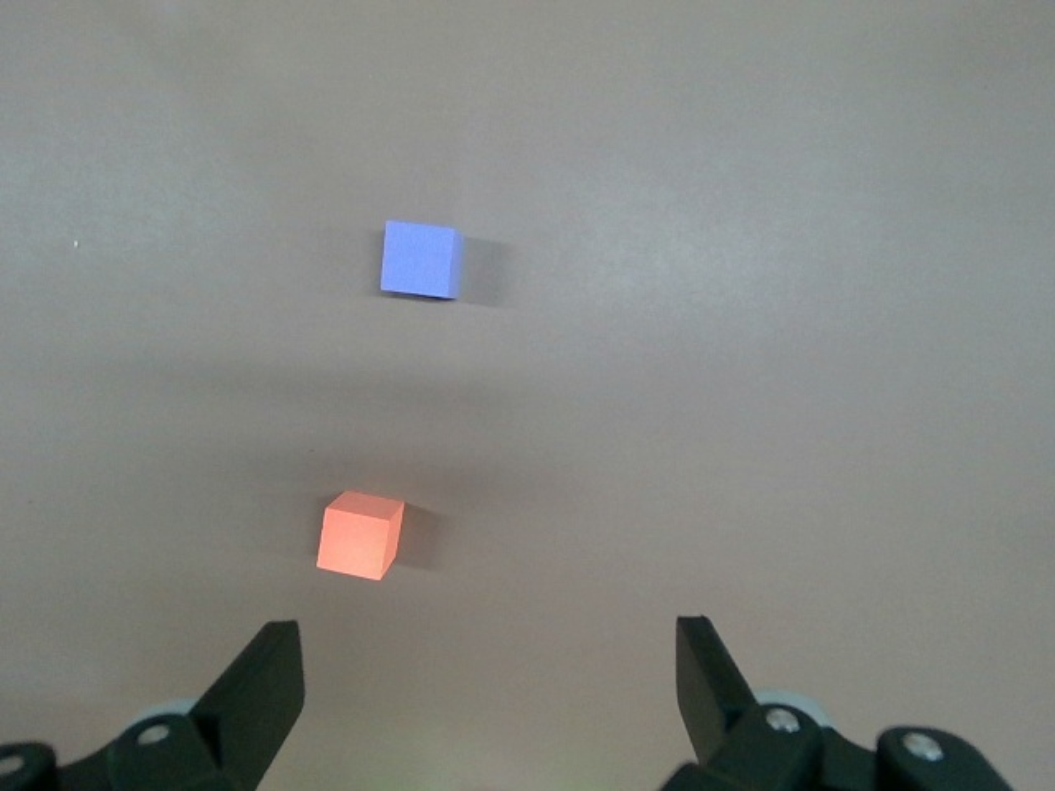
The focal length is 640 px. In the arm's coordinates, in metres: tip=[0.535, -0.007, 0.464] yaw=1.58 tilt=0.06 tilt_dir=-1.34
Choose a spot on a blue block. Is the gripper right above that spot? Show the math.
Blue block: at (422, 254)
Where the gripper would land: (544, 397)
Offset right in the image ≈ -0.103 m
Offset up in the image ≈ 0.133 m
Image right, in the arm's axes = (cos(yaw), sin(yaw)) = (cos(1.58), sin(1.58)) = (-0.009, 1.000)
Image up, in the arm's axes = (-sin(yaw), cos(yaw)) = (-1.000, -0.009)
Move = offset right × image right + offset up × image up = -0.103 × (-0.009, 1.000) + 0.133 × (-1.000, -0.009) = (-0.132, -0.104) m
New position = tip + move = (0.535, -0.007) + (-0.132, -0.104) = (0.403, -0.111) m
Length of the move = √((-0.132)² + (-0.104)²) = 0.168 m
Lined up (within 0.02 m)? 0.168 ≥ 0.02, so no
